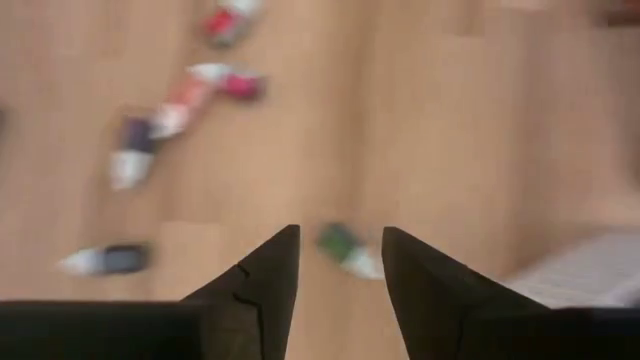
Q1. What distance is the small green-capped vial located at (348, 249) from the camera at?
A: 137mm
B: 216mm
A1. B

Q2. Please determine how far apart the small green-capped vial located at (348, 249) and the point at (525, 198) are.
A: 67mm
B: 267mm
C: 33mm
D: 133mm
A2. D

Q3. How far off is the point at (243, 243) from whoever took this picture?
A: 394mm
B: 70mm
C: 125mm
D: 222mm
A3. D

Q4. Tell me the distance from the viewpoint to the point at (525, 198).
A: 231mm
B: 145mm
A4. A

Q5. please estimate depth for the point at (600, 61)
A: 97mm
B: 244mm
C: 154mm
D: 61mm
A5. B

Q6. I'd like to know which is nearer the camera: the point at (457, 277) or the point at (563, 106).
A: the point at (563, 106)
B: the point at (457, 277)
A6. B

